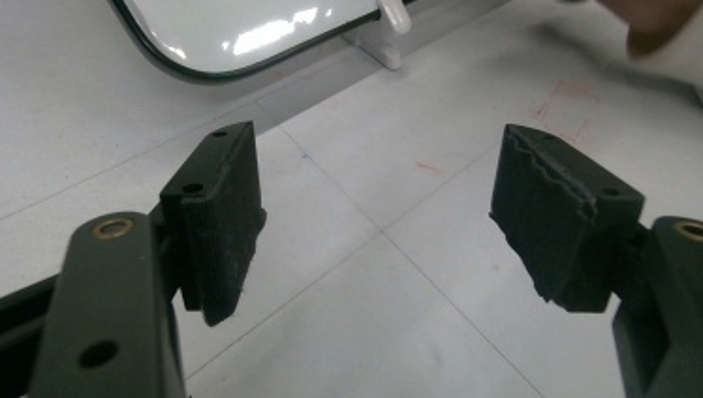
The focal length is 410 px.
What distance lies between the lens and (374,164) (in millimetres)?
189

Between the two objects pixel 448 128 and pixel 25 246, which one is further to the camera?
pixel 448 128

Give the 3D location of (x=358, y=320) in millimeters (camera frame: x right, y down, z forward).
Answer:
(2, 44, 148)

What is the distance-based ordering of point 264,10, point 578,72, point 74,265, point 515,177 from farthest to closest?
point 578,72, point 264,10, point 515,177, point 74,265

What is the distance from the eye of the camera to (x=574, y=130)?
218 millimetres

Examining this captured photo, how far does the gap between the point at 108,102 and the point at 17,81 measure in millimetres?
45

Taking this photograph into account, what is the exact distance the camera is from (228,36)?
16.5 centimetres

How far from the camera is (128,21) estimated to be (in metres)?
0.147

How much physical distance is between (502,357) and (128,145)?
0.577ft

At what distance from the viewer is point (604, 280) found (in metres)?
0.082

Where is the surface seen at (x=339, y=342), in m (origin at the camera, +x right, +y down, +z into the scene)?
(-0.004, 0.050, 0.143)

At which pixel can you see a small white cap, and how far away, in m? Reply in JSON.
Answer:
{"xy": [393, 12], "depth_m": 0.201}

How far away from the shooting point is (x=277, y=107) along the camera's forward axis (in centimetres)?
20.2

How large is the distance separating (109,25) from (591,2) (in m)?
0.323

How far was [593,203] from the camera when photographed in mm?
76

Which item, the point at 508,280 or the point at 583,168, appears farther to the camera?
the point at 508,280

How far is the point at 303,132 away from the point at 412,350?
10.9cm

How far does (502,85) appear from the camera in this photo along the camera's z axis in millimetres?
232
